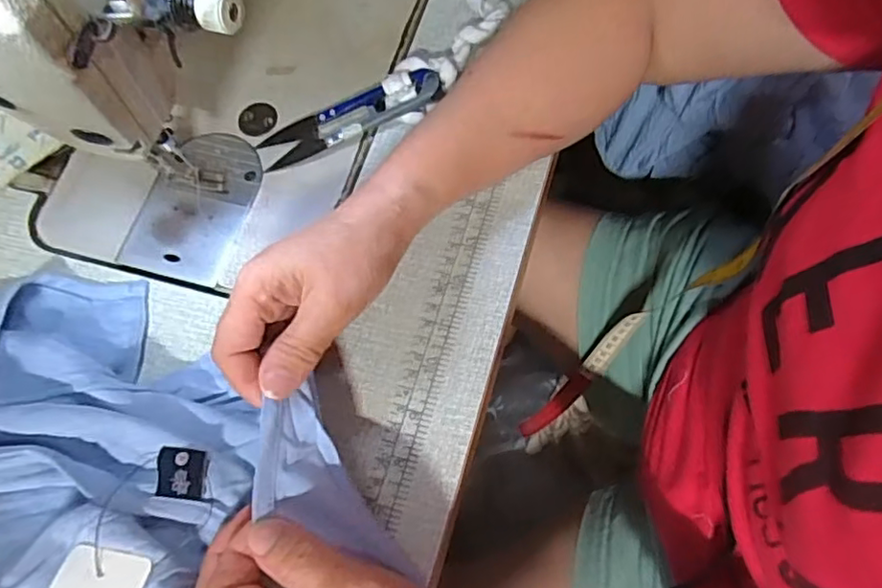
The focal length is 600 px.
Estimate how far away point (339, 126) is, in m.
0.37
